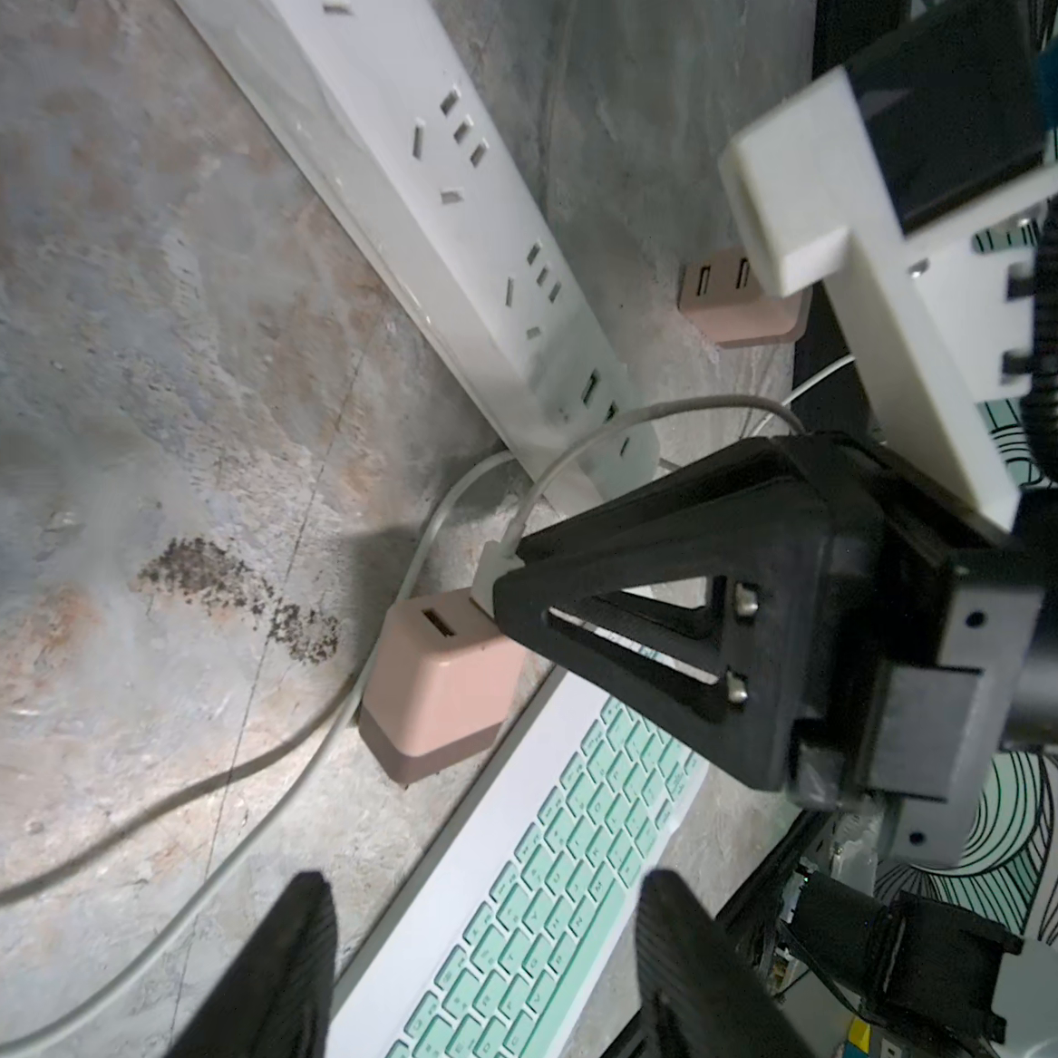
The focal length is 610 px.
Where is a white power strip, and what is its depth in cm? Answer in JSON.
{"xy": [352, 77], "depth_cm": 13.0}
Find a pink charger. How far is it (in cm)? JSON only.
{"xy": [449, 666], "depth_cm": 16.4}
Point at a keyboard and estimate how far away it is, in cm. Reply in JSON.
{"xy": [467, 984], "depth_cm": 23.3}
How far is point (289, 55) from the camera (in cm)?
12.5
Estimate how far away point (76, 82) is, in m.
0.120
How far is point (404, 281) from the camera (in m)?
0.161
